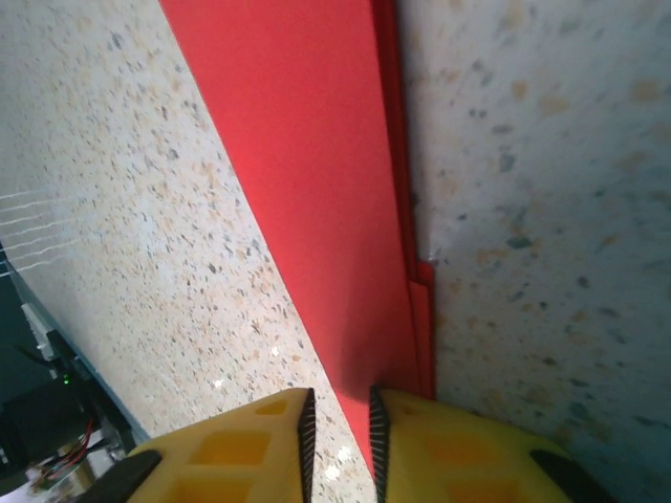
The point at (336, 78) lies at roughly 7 centimetres from the camera.
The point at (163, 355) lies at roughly 20 centimetres from the camera.
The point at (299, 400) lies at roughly 8 centimetres from the camera.
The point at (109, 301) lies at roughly 24 centimetres from the camera.
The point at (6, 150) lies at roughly 30 centimetres from the camera.
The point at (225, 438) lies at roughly 7 centimetres from the camera.
